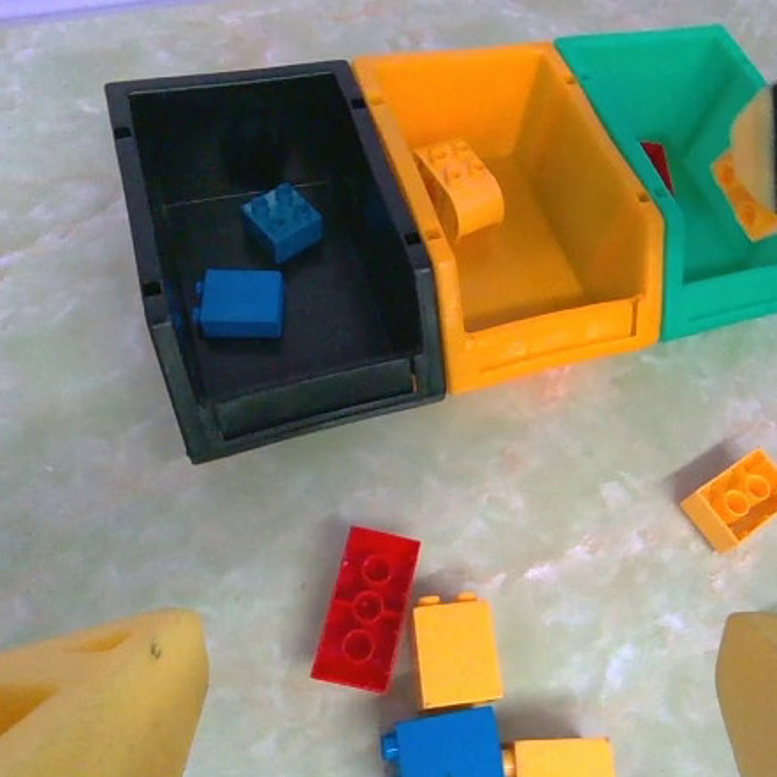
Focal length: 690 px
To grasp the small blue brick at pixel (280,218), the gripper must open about 4cm.
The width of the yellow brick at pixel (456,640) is 3cm.
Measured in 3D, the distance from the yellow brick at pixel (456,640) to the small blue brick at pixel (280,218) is 23cm.
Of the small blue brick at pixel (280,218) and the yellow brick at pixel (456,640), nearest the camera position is the yellow brick.
